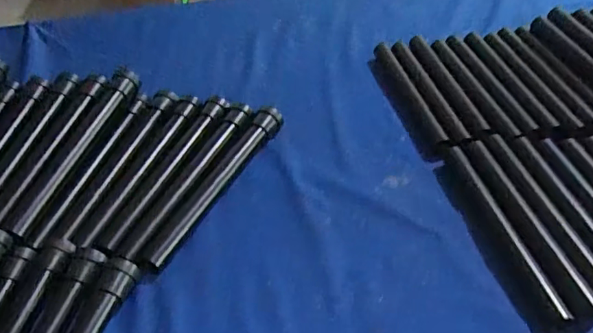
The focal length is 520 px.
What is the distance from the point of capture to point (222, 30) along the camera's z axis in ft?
2.741

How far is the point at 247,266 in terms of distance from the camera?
20.54 inches

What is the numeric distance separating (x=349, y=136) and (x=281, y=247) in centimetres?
17.6

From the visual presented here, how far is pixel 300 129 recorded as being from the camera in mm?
653

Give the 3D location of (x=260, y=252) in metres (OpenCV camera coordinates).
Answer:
(-0.037, 0.088, 0.533)

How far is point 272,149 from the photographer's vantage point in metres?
0.628

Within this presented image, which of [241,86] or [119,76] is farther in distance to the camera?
[241,86]

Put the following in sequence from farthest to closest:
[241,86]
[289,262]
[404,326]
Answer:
[241,86], [289,262], [404,326]

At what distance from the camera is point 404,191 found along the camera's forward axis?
1.872 feet

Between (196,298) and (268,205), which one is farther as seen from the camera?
(268,205)

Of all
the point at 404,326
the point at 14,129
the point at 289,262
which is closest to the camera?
the point at 404,326

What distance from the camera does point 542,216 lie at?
0.522m

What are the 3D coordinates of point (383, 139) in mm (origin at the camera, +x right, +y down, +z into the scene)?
(105, -33, 631)

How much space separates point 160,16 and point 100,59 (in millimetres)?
193

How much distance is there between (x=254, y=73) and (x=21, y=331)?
445mm

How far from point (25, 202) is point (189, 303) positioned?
8.17 inches

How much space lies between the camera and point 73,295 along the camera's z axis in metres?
0.479

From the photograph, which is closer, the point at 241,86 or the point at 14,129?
the point at 14,129

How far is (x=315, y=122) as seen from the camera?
2.172 ft

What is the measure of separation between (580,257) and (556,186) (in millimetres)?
88

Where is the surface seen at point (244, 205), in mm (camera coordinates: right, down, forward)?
(-57, 43, 571)

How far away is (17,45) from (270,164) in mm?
482

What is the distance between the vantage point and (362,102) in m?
0.682
